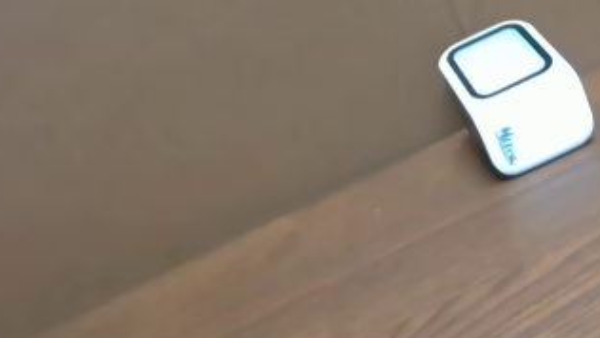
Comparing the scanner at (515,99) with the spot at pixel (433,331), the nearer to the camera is the spot at pixel (433,331).
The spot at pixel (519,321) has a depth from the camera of 34.1 cm.
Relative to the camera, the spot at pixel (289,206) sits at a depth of 67.0 cm.
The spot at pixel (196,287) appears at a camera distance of 59.9 cm.
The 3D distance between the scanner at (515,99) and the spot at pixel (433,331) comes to 20.3 cm.
